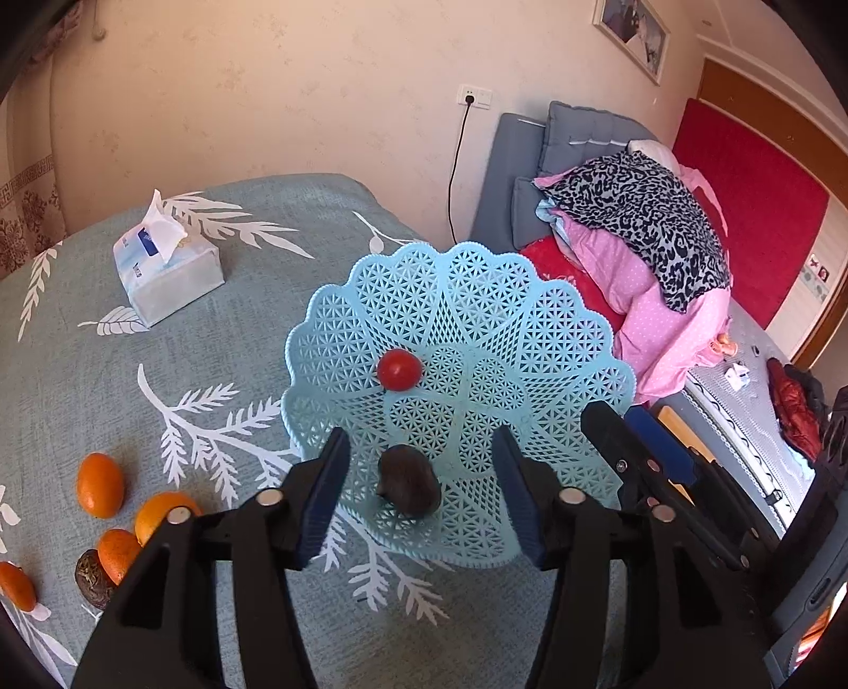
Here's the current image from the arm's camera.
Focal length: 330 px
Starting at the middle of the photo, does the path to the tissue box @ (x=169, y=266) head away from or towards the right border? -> Away from.
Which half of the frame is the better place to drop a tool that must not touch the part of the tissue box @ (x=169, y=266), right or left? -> Right.
